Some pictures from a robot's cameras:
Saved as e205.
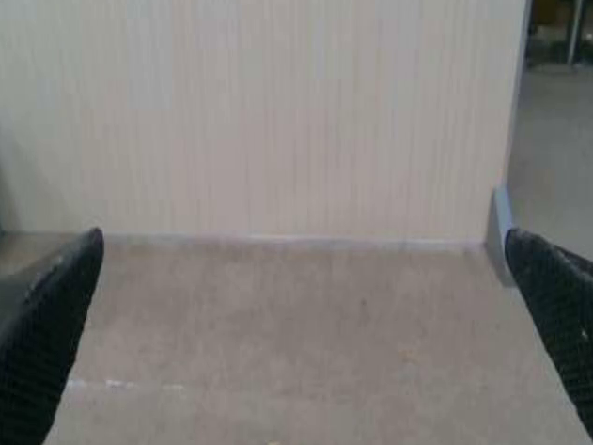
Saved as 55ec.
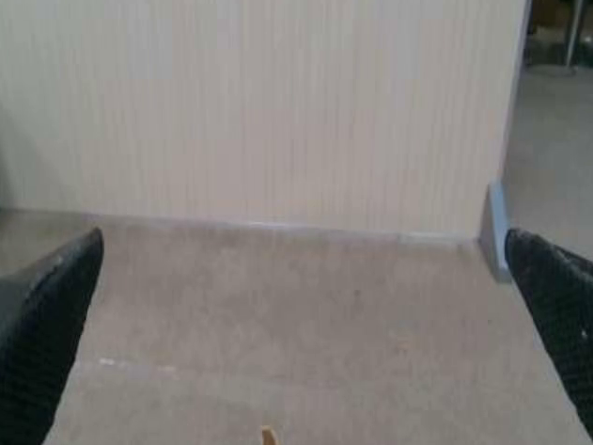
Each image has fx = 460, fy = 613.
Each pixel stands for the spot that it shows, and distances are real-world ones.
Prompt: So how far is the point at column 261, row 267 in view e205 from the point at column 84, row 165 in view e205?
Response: 48.4 centimetres

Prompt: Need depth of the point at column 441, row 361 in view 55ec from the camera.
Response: 80.1 centimetres or so.

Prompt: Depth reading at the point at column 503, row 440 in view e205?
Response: It's roughly 67.9 centimetres from the lens.

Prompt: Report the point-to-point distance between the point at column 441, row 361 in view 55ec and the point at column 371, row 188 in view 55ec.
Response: Just about 37.8 centimetres.

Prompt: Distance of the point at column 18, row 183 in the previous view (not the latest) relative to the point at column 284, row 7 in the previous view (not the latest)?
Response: I'd say 75.9 centimetres.

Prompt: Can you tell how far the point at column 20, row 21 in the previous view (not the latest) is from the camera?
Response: Somewhere near 98.5 centimetres.

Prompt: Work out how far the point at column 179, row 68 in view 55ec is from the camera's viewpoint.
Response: 101.3 centimetres or so.

